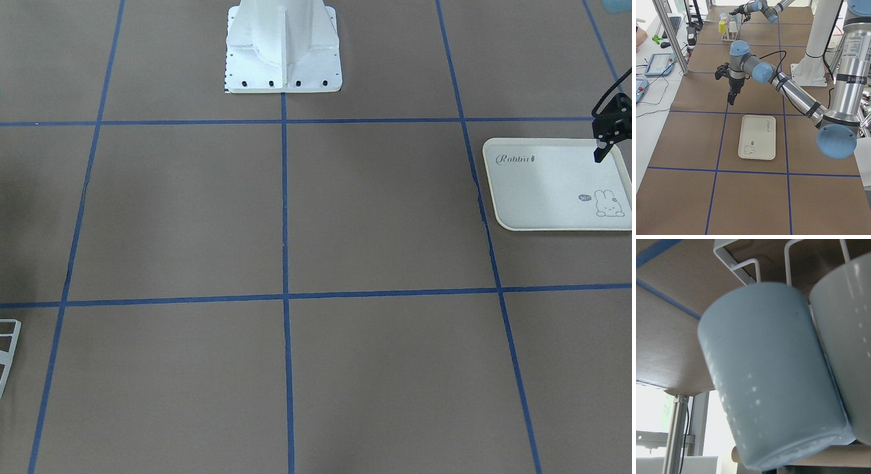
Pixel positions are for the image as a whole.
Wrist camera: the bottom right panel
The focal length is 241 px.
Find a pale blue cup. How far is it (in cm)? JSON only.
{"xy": [770, 372], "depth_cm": 12.2}
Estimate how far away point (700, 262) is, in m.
0.227
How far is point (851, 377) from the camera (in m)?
0.115
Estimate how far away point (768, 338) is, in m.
0.128
